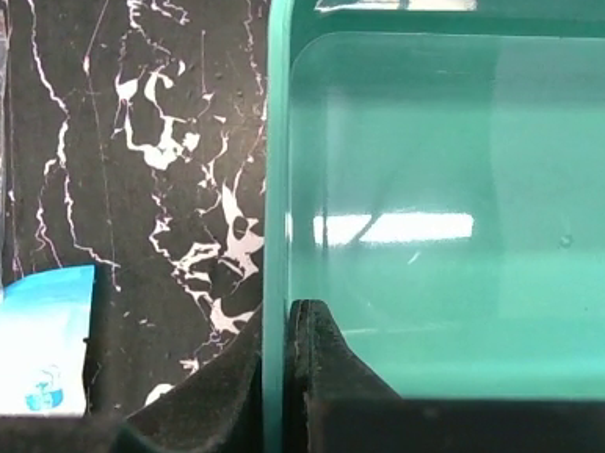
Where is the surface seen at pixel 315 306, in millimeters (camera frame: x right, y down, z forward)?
(3, 18, 137)

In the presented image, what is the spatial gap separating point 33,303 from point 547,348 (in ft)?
0.646

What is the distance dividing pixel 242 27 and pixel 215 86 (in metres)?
0.027

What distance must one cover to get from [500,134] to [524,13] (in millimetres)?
39

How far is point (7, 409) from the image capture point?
0.240 meters

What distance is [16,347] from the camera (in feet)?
0.786

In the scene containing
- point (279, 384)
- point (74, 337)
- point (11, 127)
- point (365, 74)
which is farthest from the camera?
point (11, 127)

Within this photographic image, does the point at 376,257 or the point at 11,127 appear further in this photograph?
the point at 11,127

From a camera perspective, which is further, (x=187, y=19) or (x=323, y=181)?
(x=187, y=19)

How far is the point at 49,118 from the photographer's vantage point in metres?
0.262

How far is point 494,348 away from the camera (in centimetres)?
21.9

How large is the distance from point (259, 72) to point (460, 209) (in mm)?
105

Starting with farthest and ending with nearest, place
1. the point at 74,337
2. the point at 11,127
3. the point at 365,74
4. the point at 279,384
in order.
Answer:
the point at 11,127 → the point at 74,337 → the point at 365,74 → the point at 279,384

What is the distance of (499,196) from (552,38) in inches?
2.20

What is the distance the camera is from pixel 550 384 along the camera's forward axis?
0.728ft

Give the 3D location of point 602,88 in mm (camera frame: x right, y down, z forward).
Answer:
(103, -47, 208)

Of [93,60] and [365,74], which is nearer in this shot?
[365,74]

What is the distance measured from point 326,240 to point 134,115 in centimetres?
10.5

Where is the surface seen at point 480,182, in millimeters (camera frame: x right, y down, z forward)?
(62, -15, 212)

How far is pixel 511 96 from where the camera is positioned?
20.8 cm

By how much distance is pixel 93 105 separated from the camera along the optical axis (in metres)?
0.261

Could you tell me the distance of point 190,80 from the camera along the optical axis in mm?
261

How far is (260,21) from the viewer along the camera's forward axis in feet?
0.852
